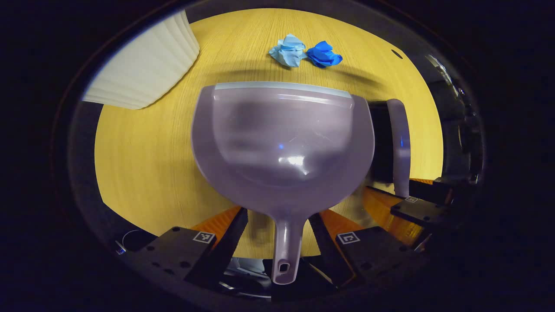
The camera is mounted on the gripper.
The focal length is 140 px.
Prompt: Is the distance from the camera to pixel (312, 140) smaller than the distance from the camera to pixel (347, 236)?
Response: No.

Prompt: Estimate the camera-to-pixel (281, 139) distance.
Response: About 15.4 cm.

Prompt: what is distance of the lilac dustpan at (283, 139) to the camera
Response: About 15.4 cm.

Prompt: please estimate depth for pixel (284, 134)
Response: About 15.4 cm.

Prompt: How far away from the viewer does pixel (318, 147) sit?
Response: About 15.4 cm.

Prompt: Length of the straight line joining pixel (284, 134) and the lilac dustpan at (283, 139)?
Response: About 0.6 cm.

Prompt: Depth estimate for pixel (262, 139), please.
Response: About 15.4 cm.

